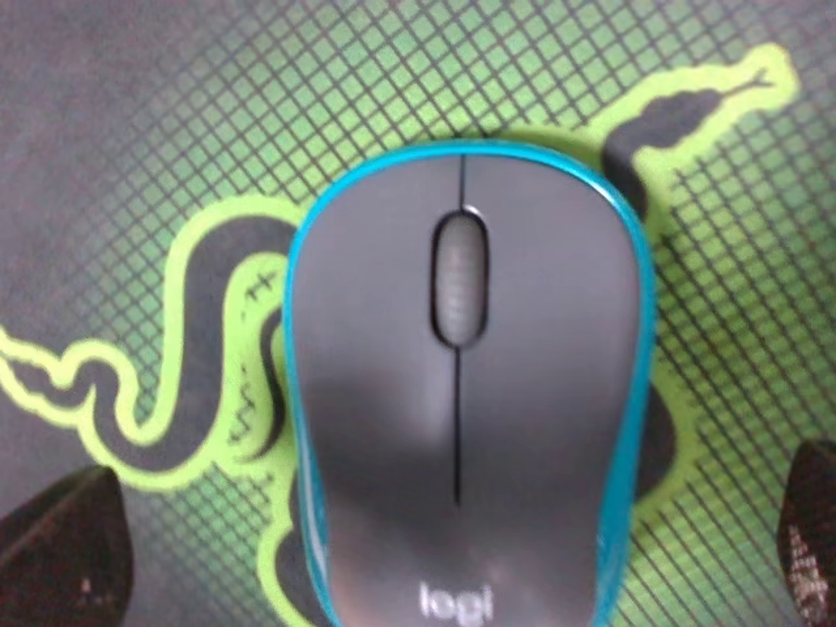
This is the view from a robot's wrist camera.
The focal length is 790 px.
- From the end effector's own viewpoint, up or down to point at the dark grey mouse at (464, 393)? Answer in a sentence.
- To be aimed dead at the dark grey mouse at (464, 393), I should move in my camera view up.
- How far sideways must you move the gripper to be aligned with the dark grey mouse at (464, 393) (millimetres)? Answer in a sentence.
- Measured left/right from the fingertips, the dark grey mouse at (464, 393) sits 2 millimetres to the right.
